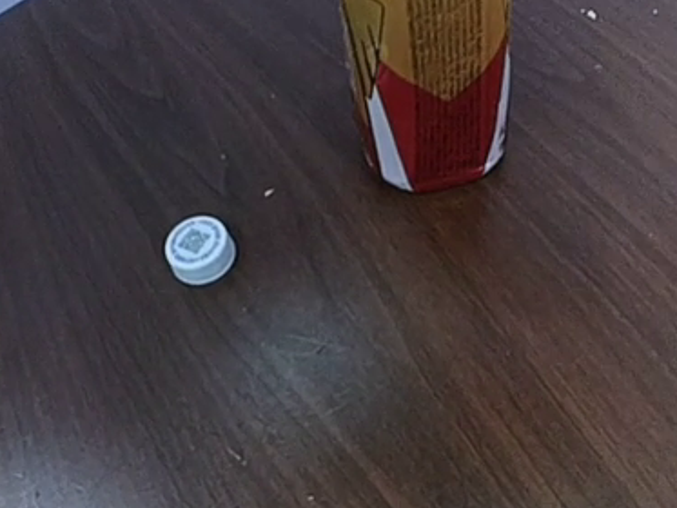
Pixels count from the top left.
Order the point at 216,423 and the point at 127,185 by distance to the camera: which is closest? Answer in a sentence.
Answer: Measured from the camera, the closer of the point at 216,423 and the point at 127,185 is the point at 216,423.
Which sits in front relative to the camera, the point at 15,33 or the point at 578,356? Answer in a sentence.
Answer: In the depth comparison of the point at 15,33 and the point at 578,356, the closer one is the point at 578,356.
In terms of distance to the camera, which is greater: the point at 220,80 or the point at 171,263? Answer in a sentence.
Answer: In this photo, of the point at 220,80 and the point at 171,263, the more distant one is the point at 220,80.
Checking: how far is the point at 11,401 from my camera right now? Answer in a sentence.
Answer: The point at 11,401 lies at roughly 9.7 inches from the camera.
